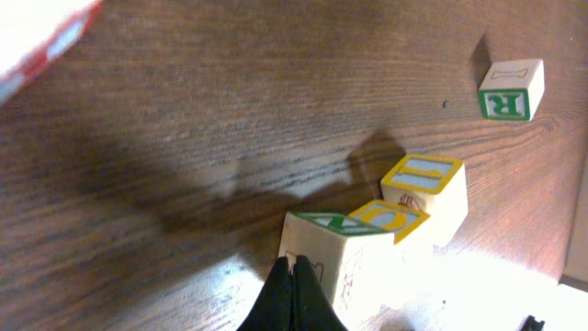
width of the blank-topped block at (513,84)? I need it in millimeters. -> Roughly 47 millimeters
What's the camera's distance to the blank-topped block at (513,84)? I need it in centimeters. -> Roughly 20.1 centimeters
